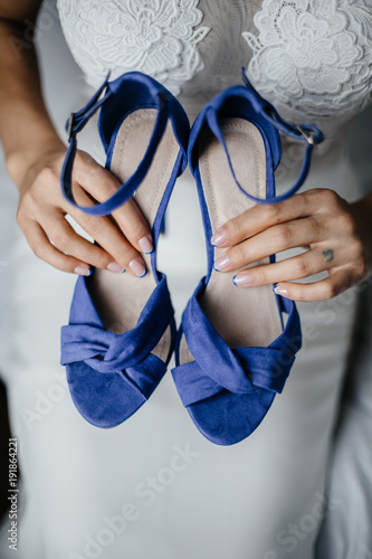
Input: How far away from the viewer does the blue suede sandal at <226, 313> sit in inches?
Output: 17.1 inches
Input: Figure out the length of the blue suede sandal at <226, 313>. (Unit: inches)
Output: 9.3 inches
